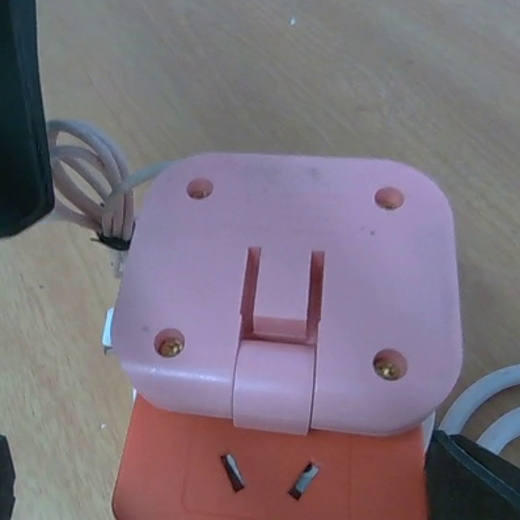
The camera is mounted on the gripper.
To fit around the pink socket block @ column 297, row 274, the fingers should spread 6.4 centimetres.
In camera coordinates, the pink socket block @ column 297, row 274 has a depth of 9.9 centimetres.
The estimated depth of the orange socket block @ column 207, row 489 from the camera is 9.6 centimetres.
